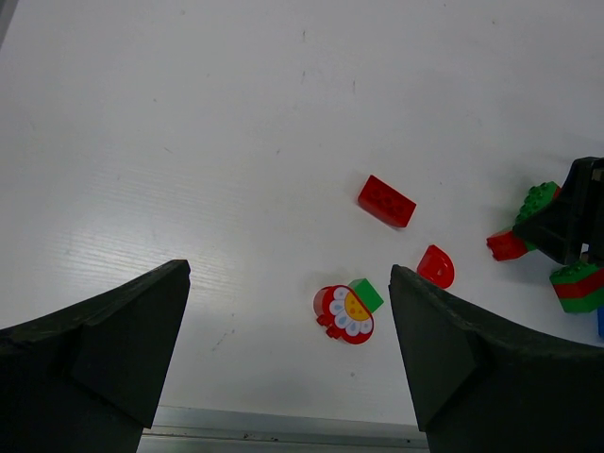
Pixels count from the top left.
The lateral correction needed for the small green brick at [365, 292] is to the right.
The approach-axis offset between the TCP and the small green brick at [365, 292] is 10.8 cm.
